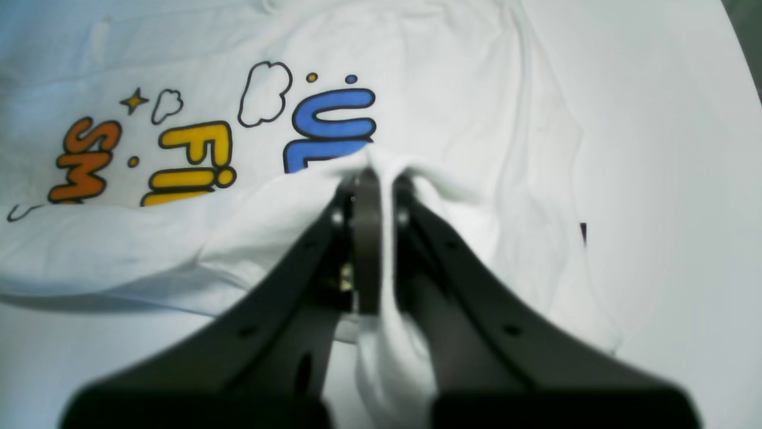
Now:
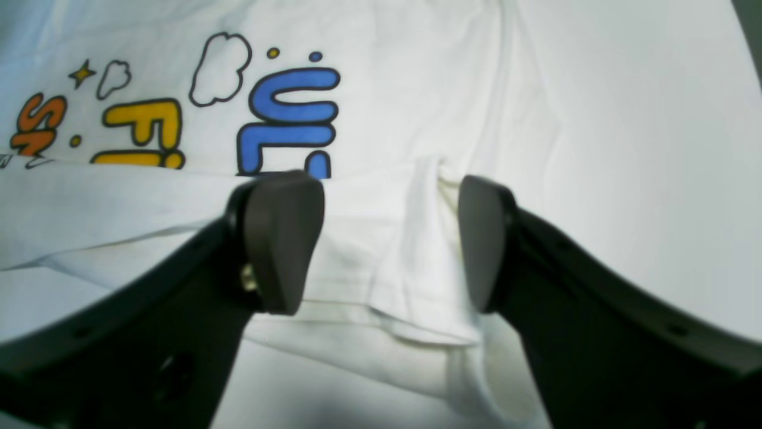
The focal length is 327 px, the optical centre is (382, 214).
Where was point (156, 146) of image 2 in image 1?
[209, 164]
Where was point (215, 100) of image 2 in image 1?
[261, 121]
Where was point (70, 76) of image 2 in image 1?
[122, 103]
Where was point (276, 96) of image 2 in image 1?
[317, 115]
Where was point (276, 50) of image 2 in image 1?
[314, 75]
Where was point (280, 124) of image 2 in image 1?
[322, 139]
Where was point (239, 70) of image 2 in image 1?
[282, 94]
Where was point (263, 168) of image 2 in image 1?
hidden
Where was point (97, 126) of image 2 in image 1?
[154, 148]
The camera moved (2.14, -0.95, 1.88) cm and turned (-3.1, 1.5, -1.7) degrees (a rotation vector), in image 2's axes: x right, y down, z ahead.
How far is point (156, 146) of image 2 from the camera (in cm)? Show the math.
Same point in image 1: (209, 164)
Lens distortion: small
Without the rotation = (209, 164) rotated by (3.1, -1.5, 1.7) degrees = (198, 139)
Parallax in x = 198 − 156 = 42 px
Pixels from centre = 198 − 382 = -184 px
Depth = (focal length × move right − pixels from centre × move ahead) / parallax = (327 × 2.14 − (-184) × 1.88) / 42 = (699.78 − (-345.92)) / 42 = 1045.7 / 42 = 24.9 cm
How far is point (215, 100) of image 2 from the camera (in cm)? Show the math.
Same point in image 1: (261, 121)
Lens distortion: small
Without the rotation = (261, 121) rotated by (3.1, -1.5, 1.7) degrees = (252, 97)
Parallax in x = 252 − 215 = 37 px
Pixels from centre = 252 − 382 = -130 px
Depth = (focal length × move right − pixels from centre × move ahead) / parallax = (327 × 2.14 − (-130) × 1.88) / 37 = (699.78 − (-244.4)) / 37 = 944.18 / 37 = 25.5 cm
